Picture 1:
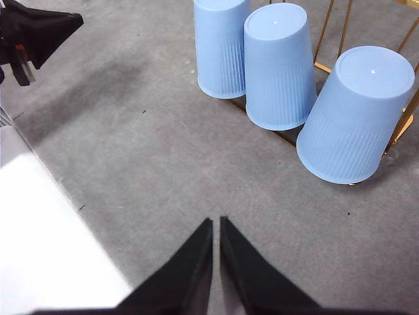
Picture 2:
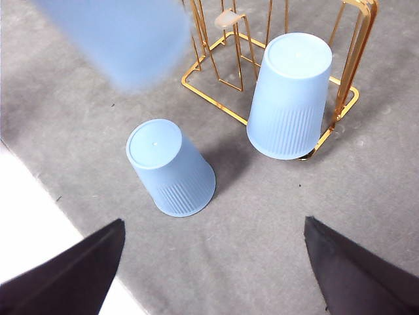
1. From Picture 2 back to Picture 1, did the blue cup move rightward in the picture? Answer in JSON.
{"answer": "yes"}
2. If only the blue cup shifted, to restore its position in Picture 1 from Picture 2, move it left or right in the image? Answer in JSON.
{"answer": "right"}
